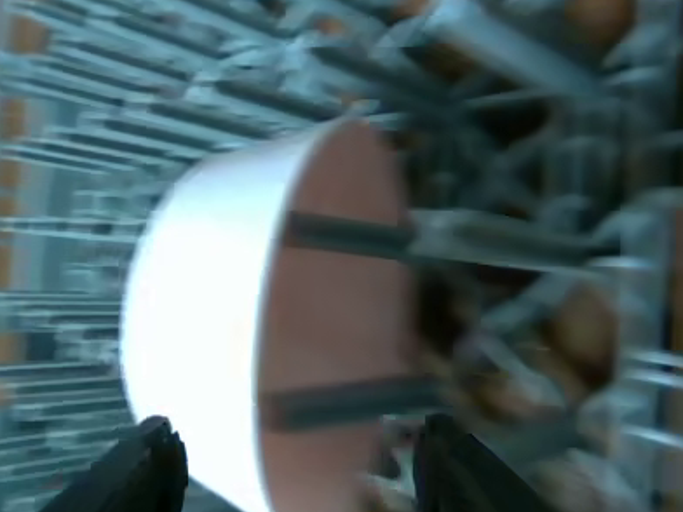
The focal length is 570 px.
Which object lies further away from the lens, pixel 513,505 or pixel 553,471?
pixel 553,471

Pixel 593,450 closer than 3 inches to the lens? Write 1 for yes and 0 for no.
0

What's the range from the camera to pixel 662,378 in inches?
6.2 inches

how much further is pixel 21,485 than pixel 647,124 from the cam
I need it in inches.
9.6 inches

Not the pixel distance, the real one: how far is pixel 21,485 from pixel 293,498 in inches?
14.5 inches

How far is pixel 513,505 from pixel 553,471 in inches?
5.3 inches

Tell me how far into the scene pixel 293,498 sits, measured from the camera. I need it in inches.
5.7 inches

